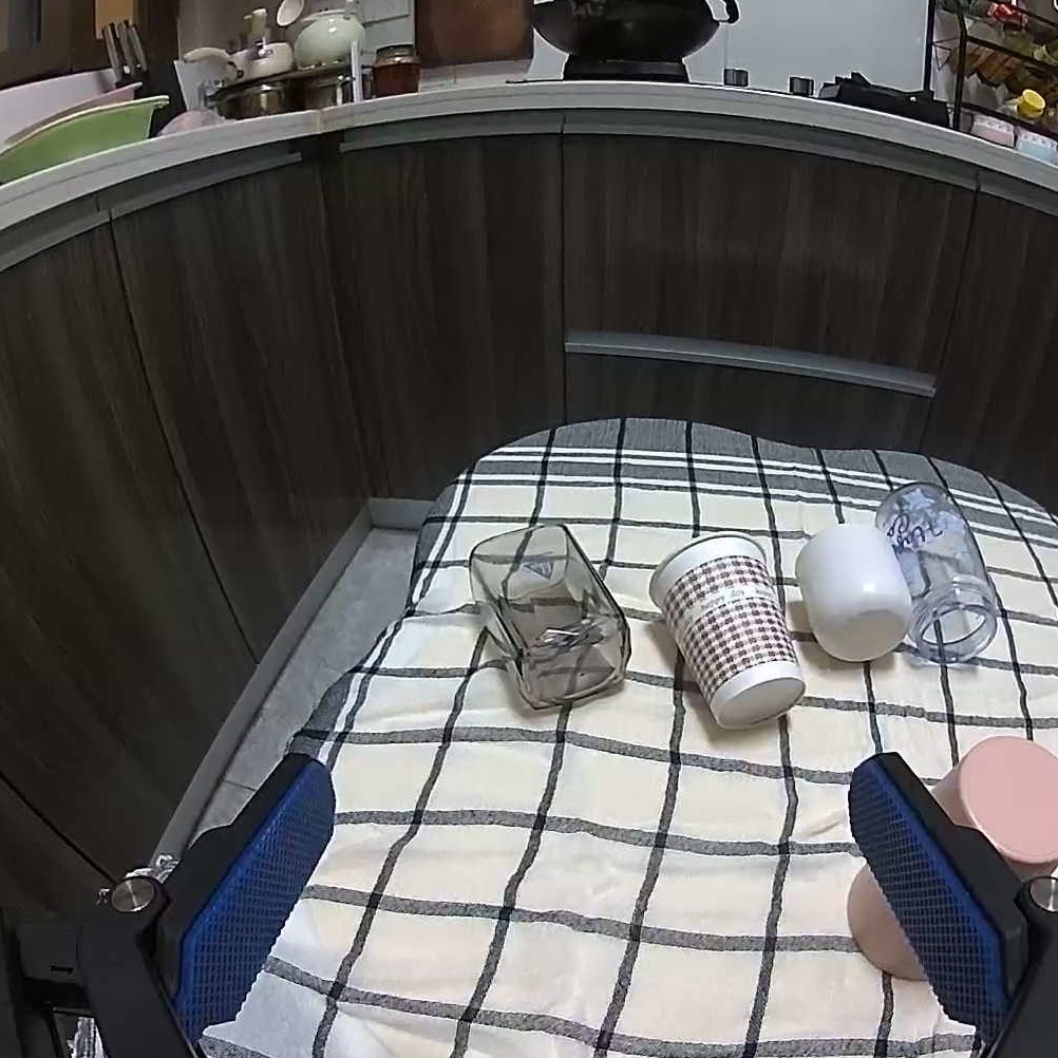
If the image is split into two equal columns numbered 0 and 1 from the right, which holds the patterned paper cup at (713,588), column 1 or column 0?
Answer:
Column 0.
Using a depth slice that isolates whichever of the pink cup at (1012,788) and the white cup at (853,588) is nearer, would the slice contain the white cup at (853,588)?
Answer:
No.
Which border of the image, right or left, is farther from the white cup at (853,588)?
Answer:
Left.
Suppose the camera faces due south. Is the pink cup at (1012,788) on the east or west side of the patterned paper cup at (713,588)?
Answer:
West.
